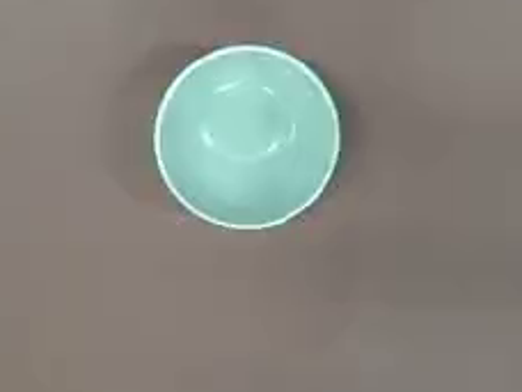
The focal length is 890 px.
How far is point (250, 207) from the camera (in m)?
0.611
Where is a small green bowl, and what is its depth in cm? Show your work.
Position in the image: (246, 134)
Edges: (154, 137), (339, 137)
Span in pixels = 339 - 154 = 185 px
Physical span ≈ 12.4 cm
Depth = focal length · physical span / span in pixels = 890 · 12.4 / 185 = 59.7 cm
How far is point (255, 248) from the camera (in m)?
0.648
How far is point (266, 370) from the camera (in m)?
0.667
